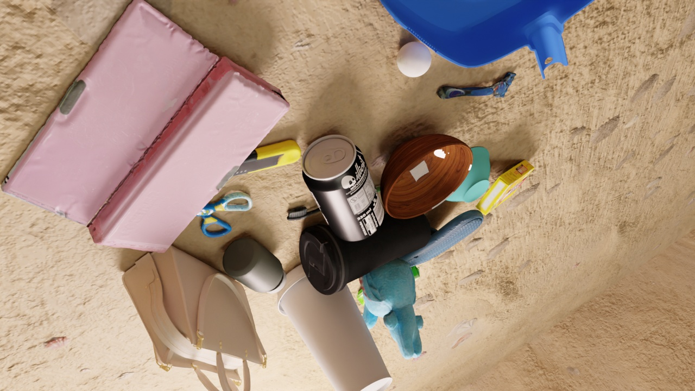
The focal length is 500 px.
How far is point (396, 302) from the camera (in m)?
0.808
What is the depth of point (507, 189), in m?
0.908
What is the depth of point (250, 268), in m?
0.688
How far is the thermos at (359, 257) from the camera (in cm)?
79.4
